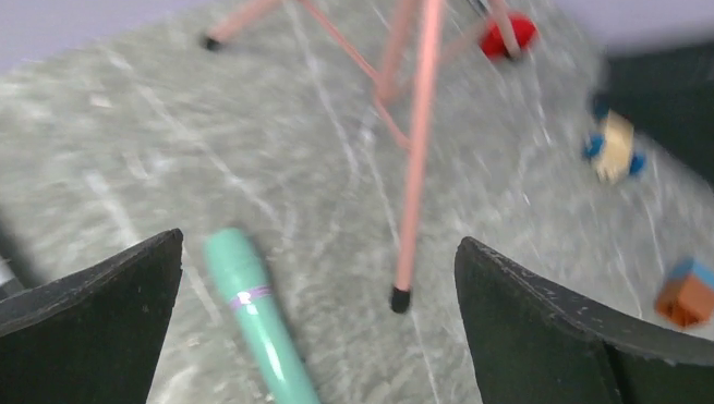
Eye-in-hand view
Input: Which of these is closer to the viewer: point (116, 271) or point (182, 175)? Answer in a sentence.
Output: Between point (116, 271) and point (182, 175), the one more in the foreground is point (116, 271).
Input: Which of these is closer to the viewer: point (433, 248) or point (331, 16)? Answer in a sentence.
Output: Between point (433, 248) and point (331, 16), the one more in the foreground is point (433, 248).
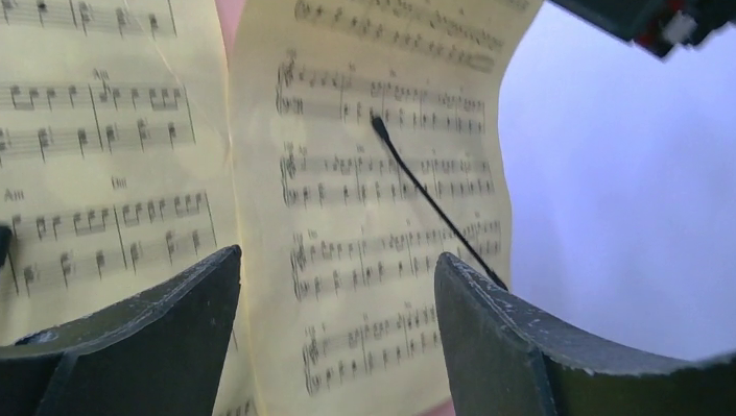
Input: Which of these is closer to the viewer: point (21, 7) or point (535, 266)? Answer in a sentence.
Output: Between point (21, 7) and point (535, 266), the one more in the foreground is point (21, 7).
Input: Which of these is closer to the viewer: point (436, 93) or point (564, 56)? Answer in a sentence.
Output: Between point (436, 93) and point (564, 56), the one more in the foreground is point (436, 93).
